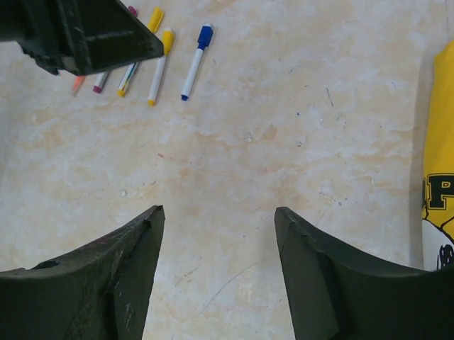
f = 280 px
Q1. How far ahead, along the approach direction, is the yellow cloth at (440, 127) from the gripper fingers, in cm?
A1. 10.4 centimetres

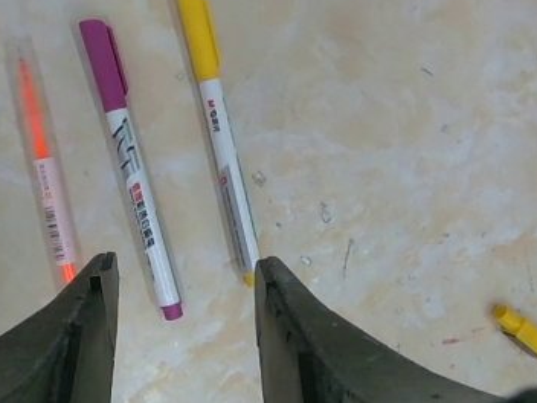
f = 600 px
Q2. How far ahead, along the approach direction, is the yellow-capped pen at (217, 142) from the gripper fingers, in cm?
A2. 11.7 centimetres

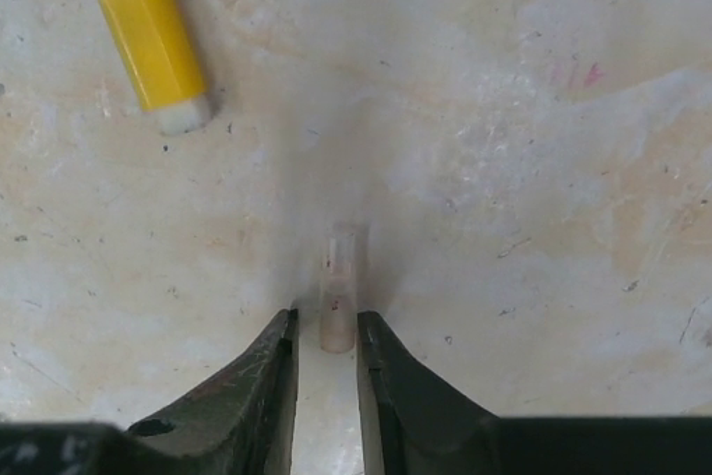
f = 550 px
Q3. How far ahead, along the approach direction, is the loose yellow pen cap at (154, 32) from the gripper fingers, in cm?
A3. 2.2 centimetres

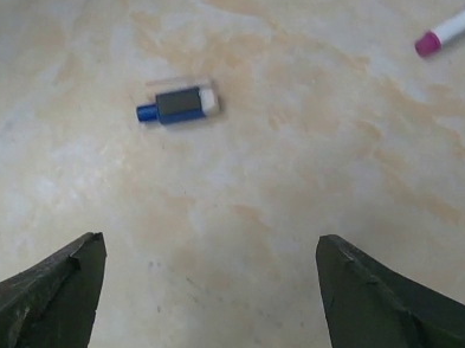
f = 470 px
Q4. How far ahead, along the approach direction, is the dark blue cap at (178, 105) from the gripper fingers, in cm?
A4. 9.3 centimetres

